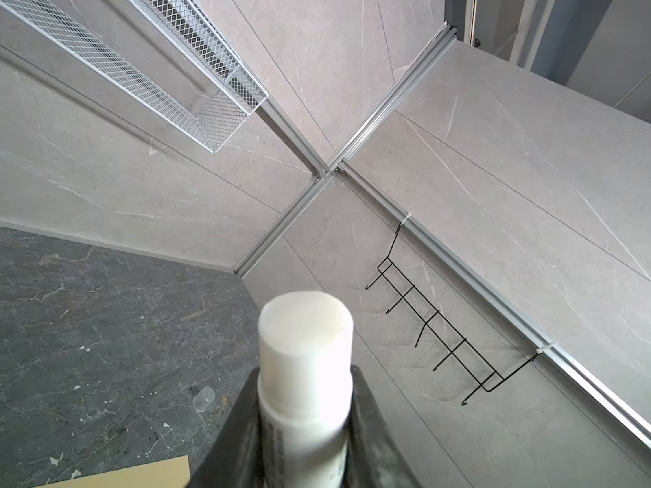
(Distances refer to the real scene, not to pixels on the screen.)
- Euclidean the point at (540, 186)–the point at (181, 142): 79.1 cm
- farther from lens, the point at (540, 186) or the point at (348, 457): the point at (540, 186)
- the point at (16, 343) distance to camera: 30.3 cm
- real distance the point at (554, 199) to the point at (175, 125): 77.6 cm
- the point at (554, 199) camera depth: 64.3 cm
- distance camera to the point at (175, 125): 36.5 cm
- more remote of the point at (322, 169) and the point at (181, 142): the point at (322, 169)
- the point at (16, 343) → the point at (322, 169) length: 71.1 cm
